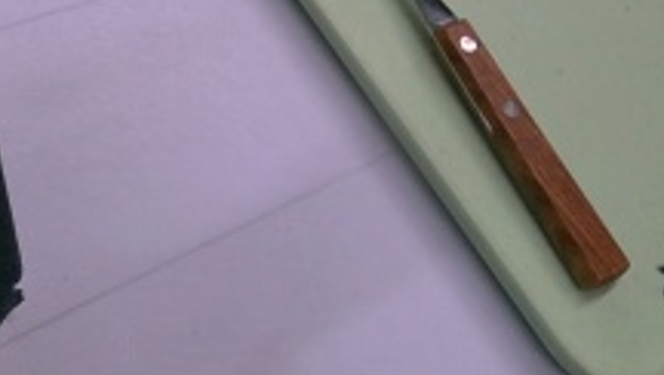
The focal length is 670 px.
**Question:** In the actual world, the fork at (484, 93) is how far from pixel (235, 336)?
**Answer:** 112 millimetres

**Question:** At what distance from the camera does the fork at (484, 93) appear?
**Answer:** 222 millimetres

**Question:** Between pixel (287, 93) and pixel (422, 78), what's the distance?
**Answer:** 48 millimetres

